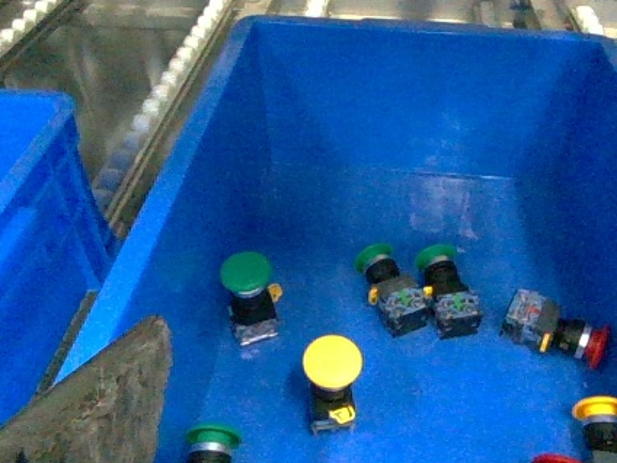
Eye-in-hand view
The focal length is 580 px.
Sideways direction for the yellow cap at [331, 358] to reach alignment with the gripper, in image terms: right.
The yellow clip at [344, 414] reaches the yellow cap at [331, 358] after moving, by the camera's directions, 1 cm to the left, 4 cm up and 1 cm back.
